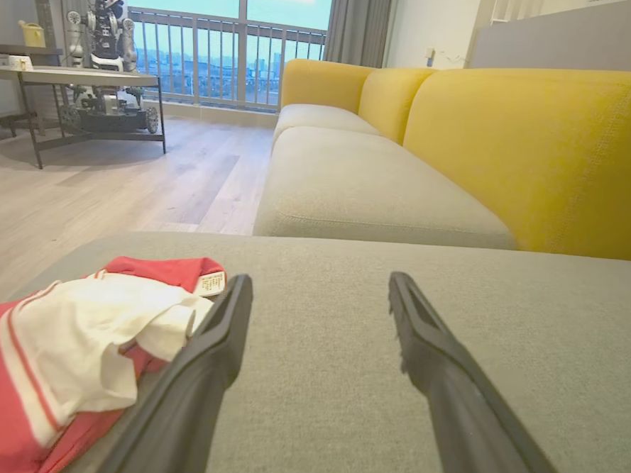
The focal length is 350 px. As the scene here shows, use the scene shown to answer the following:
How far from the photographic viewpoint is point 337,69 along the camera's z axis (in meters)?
2.734

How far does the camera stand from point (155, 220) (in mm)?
1388

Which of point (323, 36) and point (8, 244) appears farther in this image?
point (323, 36)

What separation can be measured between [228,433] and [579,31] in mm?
1440

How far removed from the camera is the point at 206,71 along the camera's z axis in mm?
3757

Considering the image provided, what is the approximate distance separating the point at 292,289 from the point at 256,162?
211.5 cm

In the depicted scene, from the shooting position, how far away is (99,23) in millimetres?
2391

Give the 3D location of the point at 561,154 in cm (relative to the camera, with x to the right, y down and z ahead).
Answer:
(50.6, -16.8, 70.5)

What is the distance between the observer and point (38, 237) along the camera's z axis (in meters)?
1.170

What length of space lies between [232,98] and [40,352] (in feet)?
13.295

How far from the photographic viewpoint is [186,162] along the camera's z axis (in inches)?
85.85

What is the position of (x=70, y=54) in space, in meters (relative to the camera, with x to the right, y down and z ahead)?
(-1.697, -1.263, 2.417)

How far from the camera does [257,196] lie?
1777 mm

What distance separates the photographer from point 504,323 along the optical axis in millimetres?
350

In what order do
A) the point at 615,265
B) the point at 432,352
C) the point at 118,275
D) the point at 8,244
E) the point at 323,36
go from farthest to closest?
the point at 323,36
the point at 8,244
the point at 615,265
the point at 118,275
the point at 432,352

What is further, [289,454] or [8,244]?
[8,244]

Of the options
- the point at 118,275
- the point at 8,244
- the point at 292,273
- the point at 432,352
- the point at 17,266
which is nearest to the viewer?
the point at 432,352

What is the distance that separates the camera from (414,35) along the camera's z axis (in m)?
2.624

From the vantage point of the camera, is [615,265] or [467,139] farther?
[467,139]

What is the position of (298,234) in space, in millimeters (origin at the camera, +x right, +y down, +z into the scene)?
(-32, -4, 688)

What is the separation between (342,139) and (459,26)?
1.151 m

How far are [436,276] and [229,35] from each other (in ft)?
13.034

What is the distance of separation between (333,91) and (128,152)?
1.570 metres
